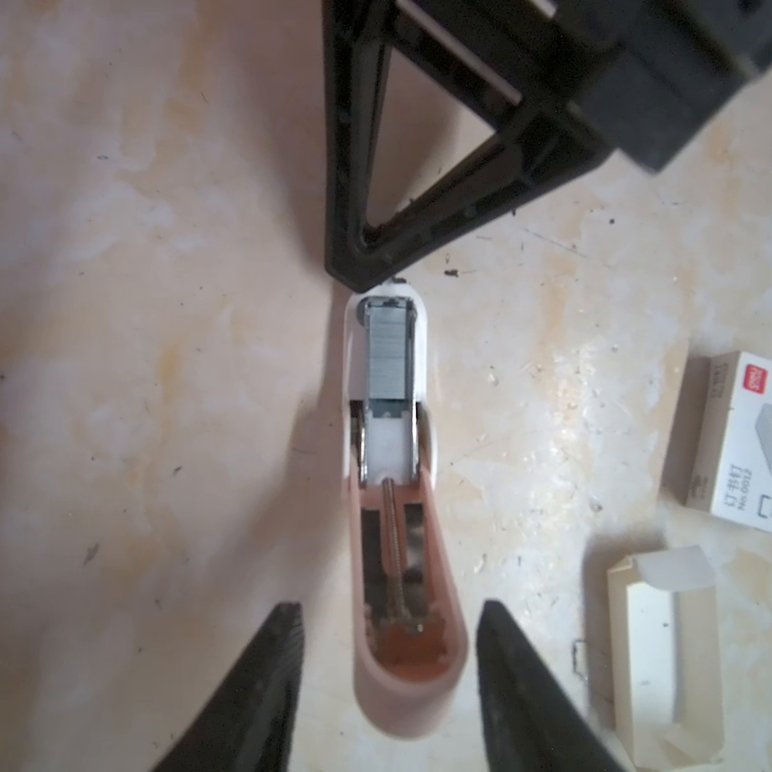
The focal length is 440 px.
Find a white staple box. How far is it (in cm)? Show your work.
Location: (751, 441)
Edge pixels: (736, 523), (765, 358)
Span in pixels = sqrt((765 - 736)^2 + (523 - 358)^2) = 168 px
Real span: about 5.4 cm
Depth = focal length * real span / span in pixels = 440 * 5.4 / 168 = 14.1 cm
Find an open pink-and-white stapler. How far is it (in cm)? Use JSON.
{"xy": [403, 468], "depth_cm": 12.9}
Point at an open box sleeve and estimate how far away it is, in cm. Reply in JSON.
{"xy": [657, 655], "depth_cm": 15.7}
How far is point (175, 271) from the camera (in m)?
0.142
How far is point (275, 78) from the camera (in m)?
0.150
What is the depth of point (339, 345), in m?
0.148
